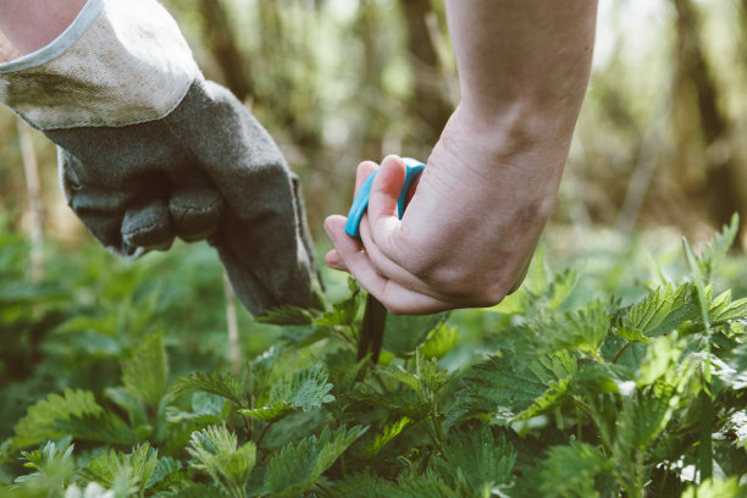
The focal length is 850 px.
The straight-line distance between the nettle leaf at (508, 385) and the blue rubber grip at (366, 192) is 114 mm.
